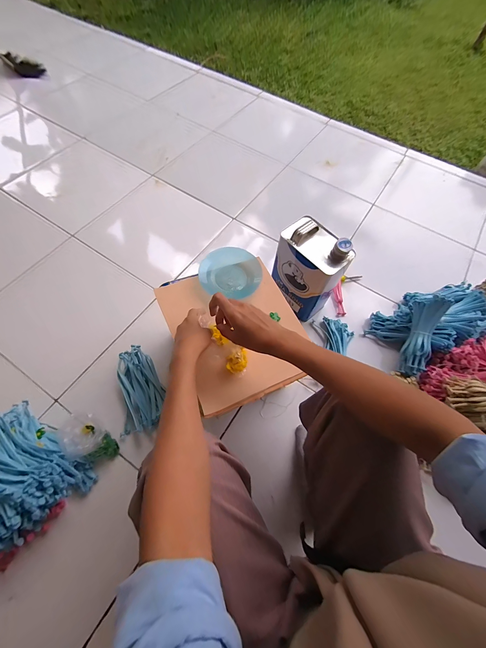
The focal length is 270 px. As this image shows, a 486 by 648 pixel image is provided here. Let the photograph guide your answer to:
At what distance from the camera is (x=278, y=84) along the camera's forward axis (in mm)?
1766

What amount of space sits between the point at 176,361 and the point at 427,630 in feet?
1.019

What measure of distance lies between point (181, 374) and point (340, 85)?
7.716 feet

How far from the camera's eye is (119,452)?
62.9cm

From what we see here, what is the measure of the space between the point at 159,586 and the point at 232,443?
48.6 cm

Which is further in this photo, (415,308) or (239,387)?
(415,308)

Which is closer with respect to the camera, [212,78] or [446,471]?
[446,471]

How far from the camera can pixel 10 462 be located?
510 mm

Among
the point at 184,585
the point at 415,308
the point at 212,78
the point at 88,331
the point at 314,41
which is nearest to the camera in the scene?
the point at 184,585

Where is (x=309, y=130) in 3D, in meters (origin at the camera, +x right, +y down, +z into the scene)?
(0.330, -0.956, 1.314)

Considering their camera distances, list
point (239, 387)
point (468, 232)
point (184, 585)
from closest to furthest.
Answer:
point (184, 585)
point (239, 387)
point (468, 232)

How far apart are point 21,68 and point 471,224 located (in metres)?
2.174

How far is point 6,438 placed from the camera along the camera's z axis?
1.751 feet

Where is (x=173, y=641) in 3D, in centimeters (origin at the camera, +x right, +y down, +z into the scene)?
(-4.3, 19.8, 16.6)

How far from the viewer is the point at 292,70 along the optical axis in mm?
1824

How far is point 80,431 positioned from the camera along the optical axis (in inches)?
24.46

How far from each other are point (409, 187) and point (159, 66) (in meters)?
1.535

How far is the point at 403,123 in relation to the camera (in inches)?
62.43

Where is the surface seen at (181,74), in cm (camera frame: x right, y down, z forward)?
(-34.8, -140.0, 149.7)

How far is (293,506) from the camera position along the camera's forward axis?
1.963 feet

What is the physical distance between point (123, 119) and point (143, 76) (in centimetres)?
28.5

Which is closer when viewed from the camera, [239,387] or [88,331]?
[239,387]

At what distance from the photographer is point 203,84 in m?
1.297
